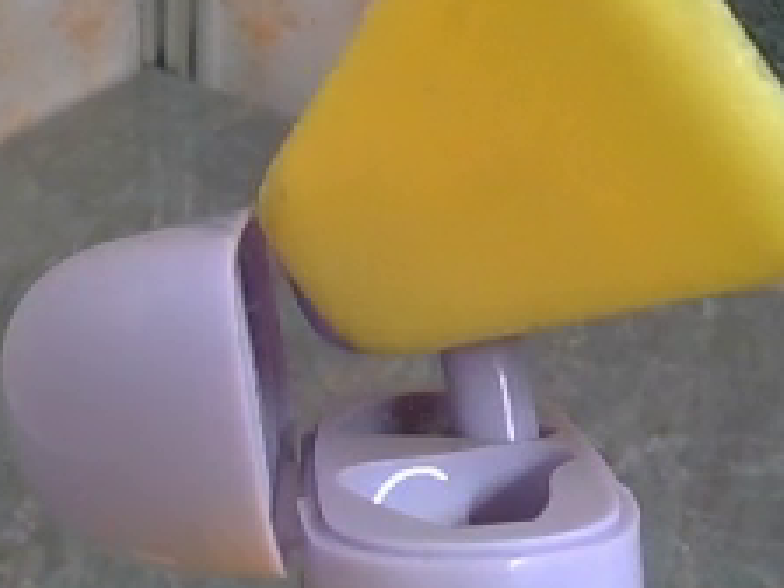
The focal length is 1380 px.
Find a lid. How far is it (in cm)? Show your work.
Position in the image: (141, 372)
Edges: (131, 238), (158, 562)
Size in the image = sqrt((158 - 131)**2 + (562 - 238)**2) = 325 px
Real size ~ 1.9 cm
Depth = focal length * real size / size in the image = 1380 * 1.9 / 325 = 8.1 cm
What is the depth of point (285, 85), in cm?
88.5
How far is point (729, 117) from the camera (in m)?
0.079
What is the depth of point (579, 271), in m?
0.087
